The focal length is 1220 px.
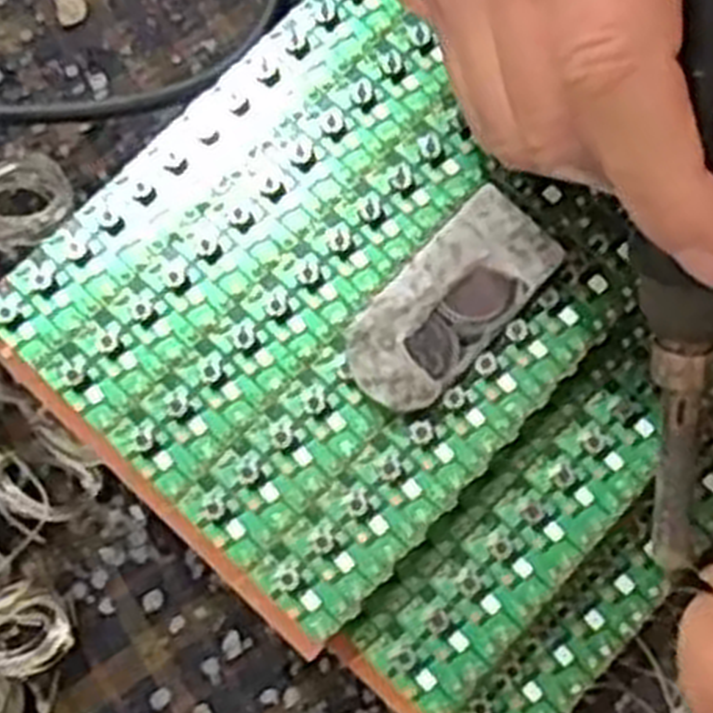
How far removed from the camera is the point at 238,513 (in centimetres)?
25.6

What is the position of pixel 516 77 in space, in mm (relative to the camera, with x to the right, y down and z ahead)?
(30, -53, 226)

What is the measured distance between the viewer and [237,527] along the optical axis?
0.255 meters

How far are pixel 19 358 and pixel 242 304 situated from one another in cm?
4.9

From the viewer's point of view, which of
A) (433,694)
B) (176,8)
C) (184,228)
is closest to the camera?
(433,694)

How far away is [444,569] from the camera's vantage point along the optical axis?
25.8 centimetres

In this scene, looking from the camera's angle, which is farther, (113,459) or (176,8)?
(176,8)

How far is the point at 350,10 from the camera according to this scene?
289 millimetres

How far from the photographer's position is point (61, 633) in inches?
10.69

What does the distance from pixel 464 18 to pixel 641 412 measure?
3.63 inches

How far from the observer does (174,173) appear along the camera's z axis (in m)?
0.280

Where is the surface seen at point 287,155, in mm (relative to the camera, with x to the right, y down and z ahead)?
(-16, -46, 279)

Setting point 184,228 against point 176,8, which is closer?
point 184,228

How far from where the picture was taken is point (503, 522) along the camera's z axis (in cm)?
25.9

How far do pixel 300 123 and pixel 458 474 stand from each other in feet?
0.293

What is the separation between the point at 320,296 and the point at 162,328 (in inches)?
1.38

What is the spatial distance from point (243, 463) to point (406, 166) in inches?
2.97

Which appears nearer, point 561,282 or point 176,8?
point 561,282

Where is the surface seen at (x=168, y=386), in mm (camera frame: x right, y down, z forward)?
(-40, 6, 266)

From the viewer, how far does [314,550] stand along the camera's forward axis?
0.251m

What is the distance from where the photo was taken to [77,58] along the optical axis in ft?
1.025

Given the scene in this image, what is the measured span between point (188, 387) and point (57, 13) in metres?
0.114

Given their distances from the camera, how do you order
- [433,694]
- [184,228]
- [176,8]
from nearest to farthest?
[433,694] < [184,228] < [176,8]
